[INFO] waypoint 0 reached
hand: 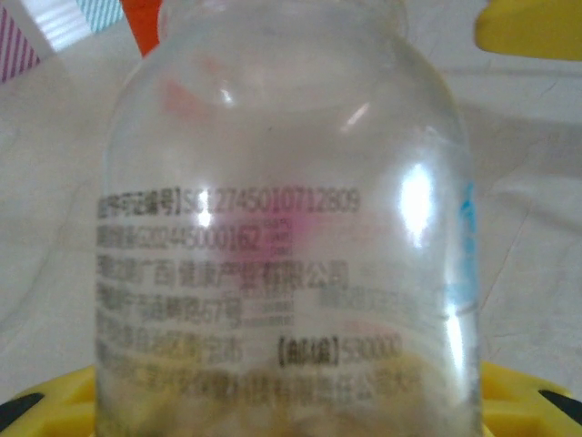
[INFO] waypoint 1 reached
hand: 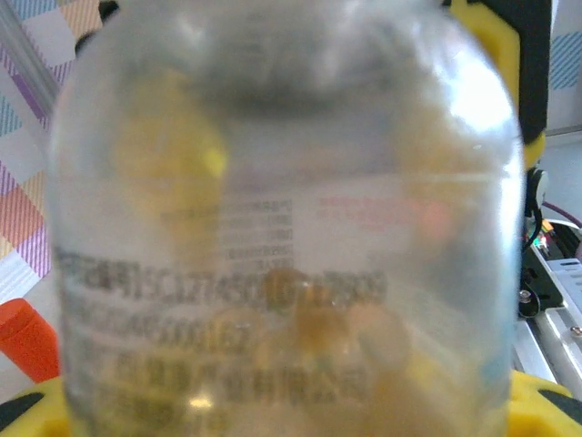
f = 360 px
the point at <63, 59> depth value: 0.725 m
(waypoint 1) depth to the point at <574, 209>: 0.475 m
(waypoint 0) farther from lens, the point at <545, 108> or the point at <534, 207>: the point at <545, 108>
